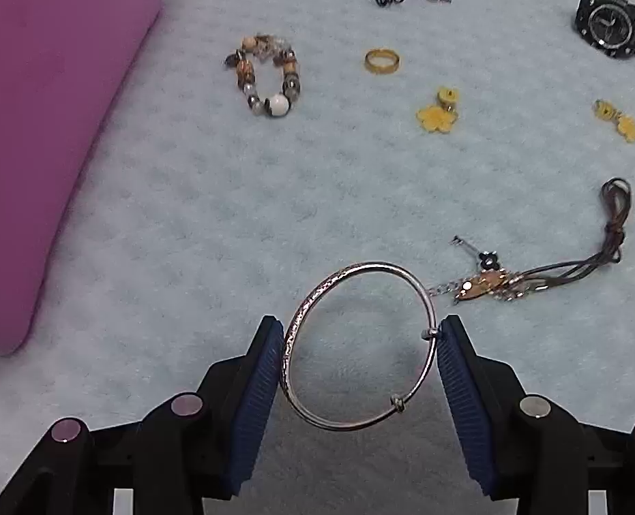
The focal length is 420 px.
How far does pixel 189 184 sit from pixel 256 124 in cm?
5.0

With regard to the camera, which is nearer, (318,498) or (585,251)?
(318,498)

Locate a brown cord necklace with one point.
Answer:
(551, 272)

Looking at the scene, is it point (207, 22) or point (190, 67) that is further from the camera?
point (207, 22)

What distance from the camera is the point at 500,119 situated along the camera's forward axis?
211mm

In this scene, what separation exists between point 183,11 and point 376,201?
0.237 meters

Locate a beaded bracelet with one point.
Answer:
(266,81)

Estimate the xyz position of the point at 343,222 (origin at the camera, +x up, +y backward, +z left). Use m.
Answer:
(0.015, -0.183, -0.011)

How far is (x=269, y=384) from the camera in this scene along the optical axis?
107 mm

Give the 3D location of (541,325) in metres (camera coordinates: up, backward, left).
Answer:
(-0.031, -0.156, -0.093)

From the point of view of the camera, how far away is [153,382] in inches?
6.03

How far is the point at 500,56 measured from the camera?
0.239 meters

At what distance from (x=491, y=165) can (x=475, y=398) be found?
0.489ft

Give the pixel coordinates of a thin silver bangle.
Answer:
(317, 294)

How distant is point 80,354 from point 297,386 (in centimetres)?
9.6

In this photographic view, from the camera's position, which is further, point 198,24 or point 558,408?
point 198,24

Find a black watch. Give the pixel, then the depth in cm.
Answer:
[610,23], 23.7 cm

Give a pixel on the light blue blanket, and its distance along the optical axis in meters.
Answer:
(293, 209), 0.187 meters

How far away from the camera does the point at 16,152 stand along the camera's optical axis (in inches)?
5.49

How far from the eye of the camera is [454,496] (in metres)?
0.129

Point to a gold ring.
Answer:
(383, 60)

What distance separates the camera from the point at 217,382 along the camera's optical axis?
8.9 centimetres

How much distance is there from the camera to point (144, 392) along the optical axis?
15.1cm
